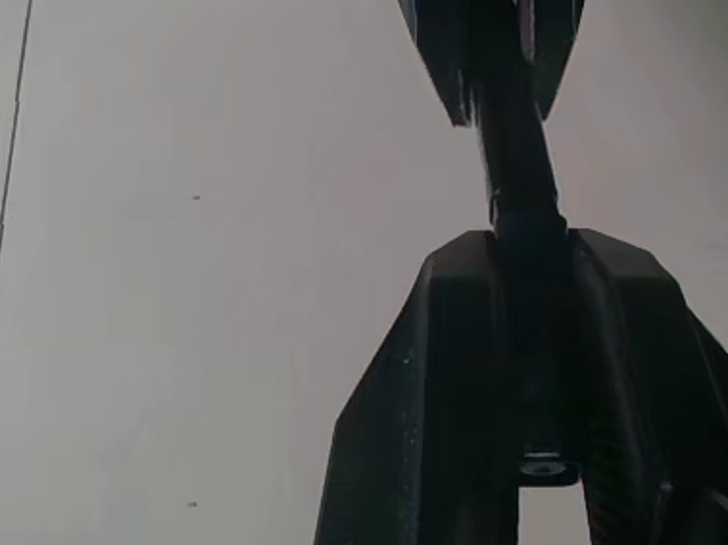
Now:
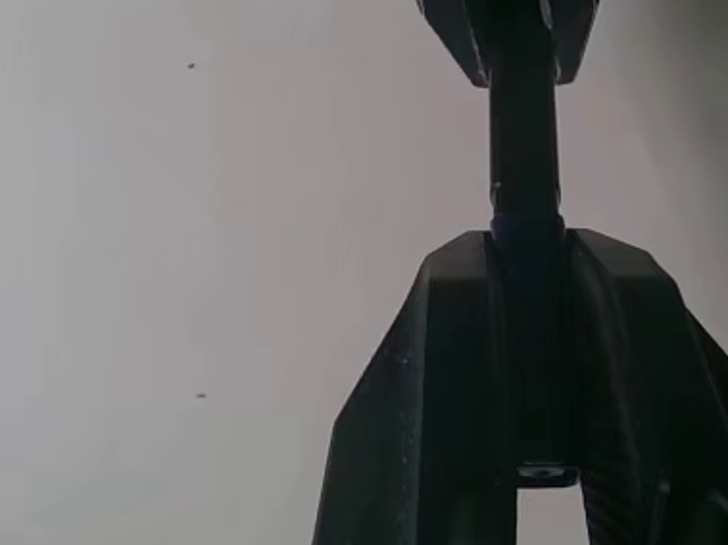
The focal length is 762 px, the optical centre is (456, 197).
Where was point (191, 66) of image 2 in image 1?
[197, 177]
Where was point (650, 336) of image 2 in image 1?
on the gripper
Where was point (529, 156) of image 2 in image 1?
moved
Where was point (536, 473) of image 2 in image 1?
on the gripper
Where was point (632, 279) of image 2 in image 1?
on the gripper
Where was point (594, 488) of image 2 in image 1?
on the gripper
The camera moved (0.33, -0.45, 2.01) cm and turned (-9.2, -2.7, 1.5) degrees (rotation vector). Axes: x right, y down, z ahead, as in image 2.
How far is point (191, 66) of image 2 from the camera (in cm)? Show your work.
Same point in image 1: (197, 177)
Lens distortion: small
Corrected for the turn = (197, 177) rotated by (9.2, 2.7, -1.5) degrees = (231, 61)
Disparity in x = 231 - 191 = 40 px
Pixels from centre = 231 - 456 = -225 px
Depth = (focal length × move right - pixels from centre × move ahead) / disparity = (762 × 0.33 - (-225) × 2.01) / 40 = (251.46 - (-452.25)) / 40 = 703.71 / 40 = 17.6 cm
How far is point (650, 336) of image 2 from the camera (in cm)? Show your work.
Same point in image 1: it moves with the camera, so can't triangulate
Estimated depth ≈ 7.0 cm
